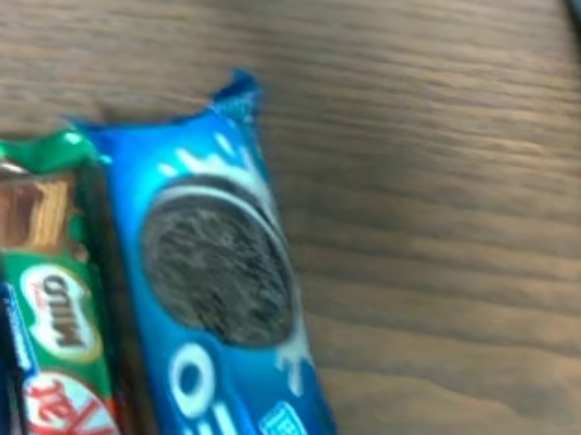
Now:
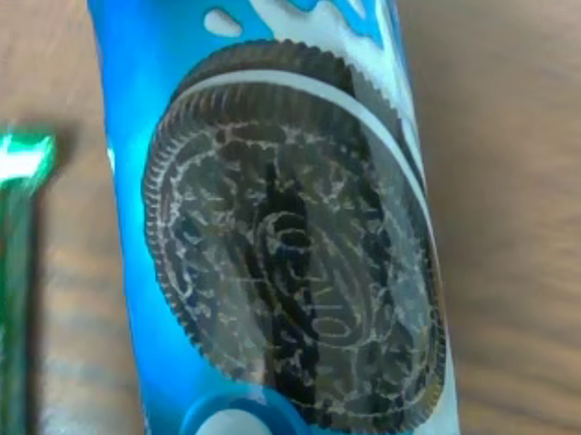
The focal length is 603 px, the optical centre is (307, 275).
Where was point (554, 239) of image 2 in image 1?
[477, 141]
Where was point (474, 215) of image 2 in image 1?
[413, 133]
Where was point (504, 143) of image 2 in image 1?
[425, 77]
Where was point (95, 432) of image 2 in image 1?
hidden
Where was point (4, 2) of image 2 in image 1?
[39, 40]
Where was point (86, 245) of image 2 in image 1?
hidden
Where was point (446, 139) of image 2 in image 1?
[382, 82]
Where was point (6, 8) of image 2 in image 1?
[41, 43]
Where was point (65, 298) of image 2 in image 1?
hidden
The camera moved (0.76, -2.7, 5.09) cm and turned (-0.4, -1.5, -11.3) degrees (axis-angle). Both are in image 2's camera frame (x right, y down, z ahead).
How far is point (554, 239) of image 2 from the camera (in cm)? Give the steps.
Match in image 1: (477, 141)
Lens distortion: small
Corrected for the turn = (477, 141) rotated by (0.4, 1.5, 11.3) degrees = (518, 173)
Disparity in y = 173 - 239 = -66 px
Pixels from centre = 173 - 275 = -102 px
Depth = (focal length * move down - pixels from centre * move ahead) / disparity = (603 * (-2.7) - (-102) * 5.09) / (-66) = (-1628.1 - (-519.18)) / (-66) = -1108.92 / (-66) = 16.8 cm
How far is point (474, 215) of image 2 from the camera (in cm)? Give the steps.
Match in image 1: (413, 133)
Lens distortion: small
Corrected for the turn = (413, 133) rotated by (0.4, 1.5, 11.3) degrees = (456, 153)
Disparity in y = 153 - 215 = -62 px
Pixels from centre = 153 - 275 = -122 px
Depth = (focal length * move down - pixels from centre * move ahead) / disparity = (603 * (-2.7) - (-122) * 5.09) / (-62) = (-1628.1 - (-620.98)) / (-62) = -1007.12 / (-62) = 16.2 cm
